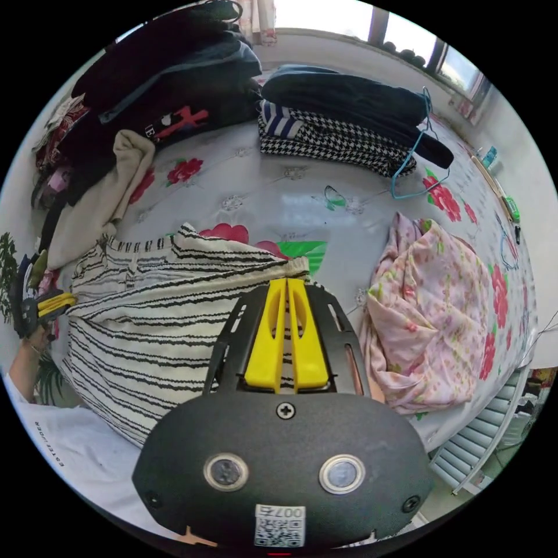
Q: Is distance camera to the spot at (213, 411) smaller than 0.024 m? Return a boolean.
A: False
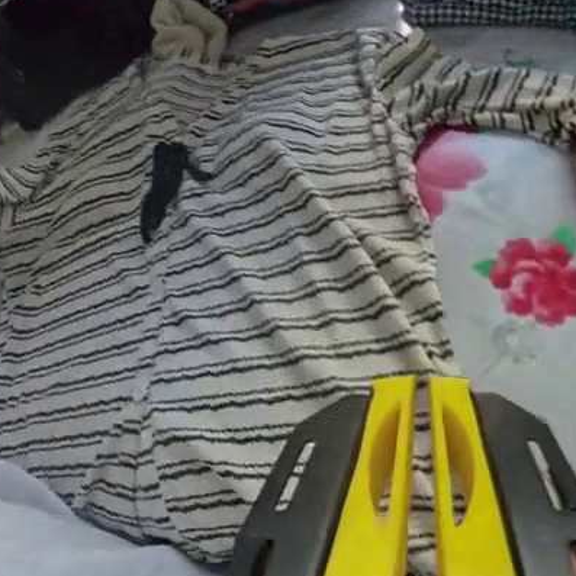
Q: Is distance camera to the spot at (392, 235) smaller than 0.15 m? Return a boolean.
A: False
